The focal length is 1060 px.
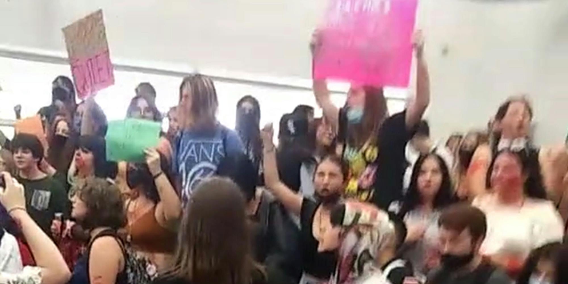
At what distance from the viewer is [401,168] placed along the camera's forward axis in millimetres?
4266

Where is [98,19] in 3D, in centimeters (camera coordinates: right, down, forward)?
(-90, -59, 514)

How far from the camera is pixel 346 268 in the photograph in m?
3.89

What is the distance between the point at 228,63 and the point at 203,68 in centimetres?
18

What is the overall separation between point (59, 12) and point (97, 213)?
14.6 feet

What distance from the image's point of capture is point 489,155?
437 cm

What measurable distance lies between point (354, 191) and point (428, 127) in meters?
0.71

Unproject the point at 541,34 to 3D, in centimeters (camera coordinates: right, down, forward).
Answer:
(152, -63, 627)

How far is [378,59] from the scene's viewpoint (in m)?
4.25

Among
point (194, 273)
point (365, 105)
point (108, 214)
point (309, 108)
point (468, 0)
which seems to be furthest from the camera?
point (468, 0)

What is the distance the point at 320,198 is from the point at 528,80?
2.51 metres

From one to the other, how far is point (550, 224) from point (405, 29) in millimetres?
942

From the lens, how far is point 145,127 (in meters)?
4.63

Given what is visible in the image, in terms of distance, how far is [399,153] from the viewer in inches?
167

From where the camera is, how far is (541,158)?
166 inches

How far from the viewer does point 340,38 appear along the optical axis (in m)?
4.39

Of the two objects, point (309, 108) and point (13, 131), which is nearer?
point (309, 108)

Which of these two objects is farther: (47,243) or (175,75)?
(175,75)

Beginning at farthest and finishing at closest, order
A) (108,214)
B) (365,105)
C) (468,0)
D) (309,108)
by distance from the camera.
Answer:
1. (468,0)
2. (309,108)
3. (365,105)
4. (108,214)

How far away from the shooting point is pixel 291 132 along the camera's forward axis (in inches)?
196

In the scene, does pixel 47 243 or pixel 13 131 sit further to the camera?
pixel 13 131

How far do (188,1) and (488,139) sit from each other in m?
3.63

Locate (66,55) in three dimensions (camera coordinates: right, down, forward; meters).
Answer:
(-1.55, -0.62, 7.58)
